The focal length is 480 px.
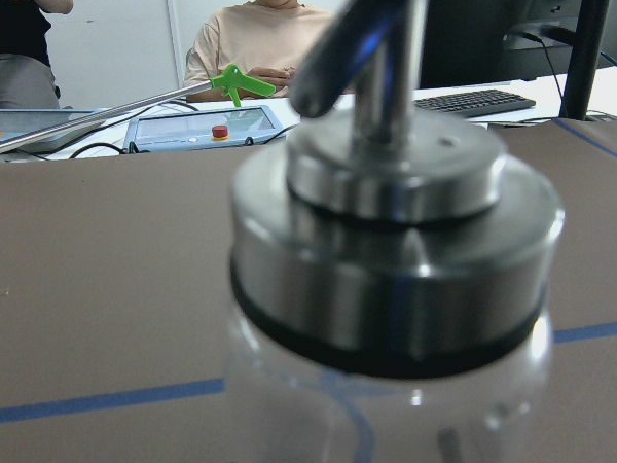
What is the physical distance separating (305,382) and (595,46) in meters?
0.722

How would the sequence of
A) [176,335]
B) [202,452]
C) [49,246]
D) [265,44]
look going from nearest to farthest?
[202,452]
[176,335]
[49,246]
[265,44]

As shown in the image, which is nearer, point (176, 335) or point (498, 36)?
point (176, 335)

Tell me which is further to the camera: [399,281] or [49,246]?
[49,246]

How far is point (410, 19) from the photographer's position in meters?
0.239

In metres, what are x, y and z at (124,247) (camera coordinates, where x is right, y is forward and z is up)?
(-0.152, 0.395, -0.013)

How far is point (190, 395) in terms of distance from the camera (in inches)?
10.06

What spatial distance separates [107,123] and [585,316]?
99.8 cm

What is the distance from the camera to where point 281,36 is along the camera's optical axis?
151.0 centimetres

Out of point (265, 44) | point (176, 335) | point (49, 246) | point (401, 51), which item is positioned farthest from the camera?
point (265, 44)

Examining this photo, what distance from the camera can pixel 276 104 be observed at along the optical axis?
3.618 ft

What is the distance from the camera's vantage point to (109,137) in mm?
946

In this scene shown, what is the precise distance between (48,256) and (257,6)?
4.488 feet

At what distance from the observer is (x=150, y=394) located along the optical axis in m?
0.257

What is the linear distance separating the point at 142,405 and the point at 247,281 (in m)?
0.090

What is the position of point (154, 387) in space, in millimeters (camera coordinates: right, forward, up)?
(-84, 261, -85)

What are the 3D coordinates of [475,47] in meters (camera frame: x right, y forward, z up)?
(0.261, 0.735, 0.287)

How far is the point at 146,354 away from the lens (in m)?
0.284

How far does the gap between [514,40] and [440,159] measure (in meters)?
0.582

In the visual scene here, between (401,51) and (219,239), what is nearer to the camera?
(401,51)

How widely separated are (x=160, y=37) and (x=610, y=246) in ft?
7.482

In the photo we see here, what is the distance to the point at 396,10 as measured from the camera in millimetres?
213

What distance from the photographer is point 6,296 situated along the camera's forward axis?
33.7cm
